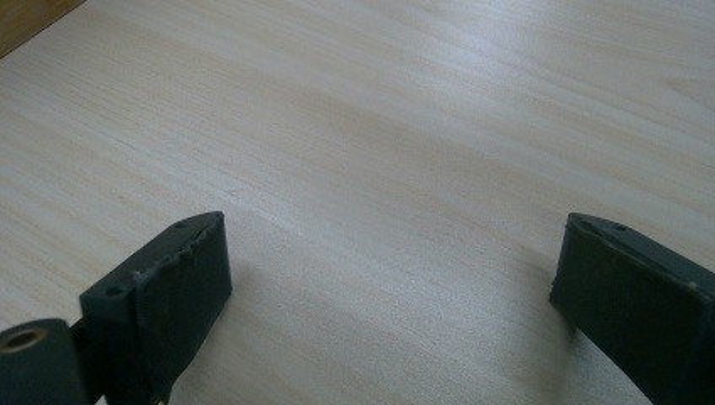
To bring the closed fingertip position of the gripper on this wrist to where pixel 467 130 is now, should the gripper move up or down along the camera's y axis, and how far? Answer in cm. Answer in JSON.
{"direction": "up", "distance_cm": 3.1}

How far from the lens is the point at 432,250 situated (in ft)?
0.345

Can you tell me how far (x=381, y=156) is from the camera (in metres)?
0.120

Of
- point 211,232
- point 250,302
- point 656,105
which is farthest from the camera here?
point 656,105

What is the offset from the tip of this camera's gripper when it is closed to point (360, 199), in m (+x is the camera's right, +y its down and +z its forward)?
(-0.008, -0.007, 0.000)

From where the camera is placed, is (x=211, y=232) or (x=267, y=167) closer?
(x=211, y=232)

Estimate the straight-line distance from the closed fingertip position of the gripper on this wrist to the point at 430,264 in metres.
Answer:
0.018

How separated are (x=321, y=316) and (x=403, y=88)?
0.085m

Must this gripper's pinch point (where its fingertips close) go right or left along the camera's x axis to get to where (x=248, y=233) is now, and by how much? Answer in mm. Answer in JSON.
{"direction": "left", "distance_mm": 40}

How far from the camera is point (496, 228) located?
108 mm

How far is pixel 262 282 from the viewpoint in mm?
101

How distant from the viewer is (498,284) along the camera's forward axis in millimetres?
101

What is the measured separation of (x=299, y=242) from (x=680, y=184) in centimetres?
12.1

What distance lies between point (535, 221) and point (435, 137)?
41mm

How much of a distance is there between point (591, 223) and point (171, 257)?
0.082 m

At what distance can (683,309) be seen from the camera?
0.057m

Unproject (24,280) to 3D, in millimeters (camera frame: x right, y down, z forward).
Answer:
(-92, 22, 100)

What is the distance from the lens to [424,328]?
0.095 meters

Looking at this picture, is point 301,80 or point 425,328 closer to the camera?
point 425,328

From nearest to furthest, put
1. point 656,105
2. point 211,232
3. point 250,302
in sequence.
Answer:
point 211,232
point 250,302
point 656,105

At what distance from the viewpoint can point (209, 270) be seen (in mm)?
76

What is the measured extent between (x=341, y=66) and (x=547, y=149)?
0.259ft

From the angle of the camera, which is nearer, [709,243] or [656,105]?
[709,243]

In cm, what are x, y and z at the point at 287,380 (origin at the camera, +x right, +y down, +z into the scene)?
(-1.7, 4.4, 8.9)

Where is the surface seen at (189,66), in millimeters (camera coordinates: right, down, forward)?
(-64, -52, 139)

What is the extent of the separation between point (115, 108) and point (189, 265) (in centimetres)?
9.3

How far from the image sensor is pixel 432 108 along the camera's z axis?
5.09 inches
